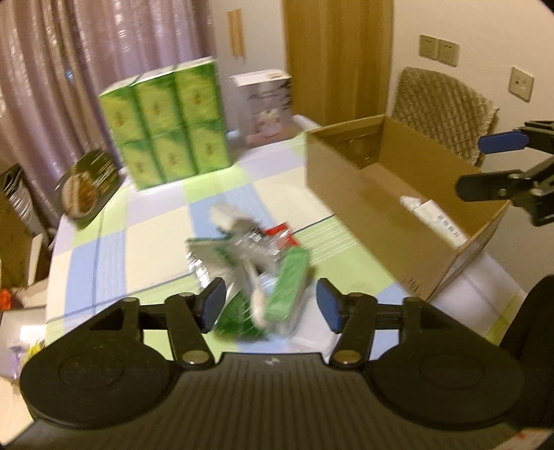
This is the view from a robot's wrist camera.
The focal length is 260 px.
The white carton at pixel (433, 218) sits 38.2 cm from the camera.
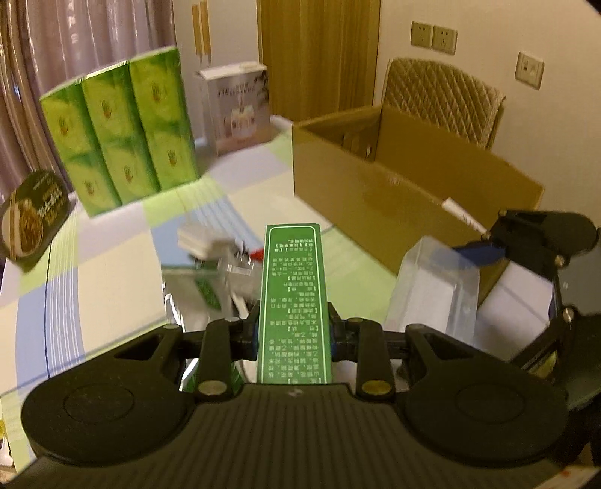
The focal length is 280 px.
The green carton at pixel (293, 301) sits 12.0 cm from the camera.
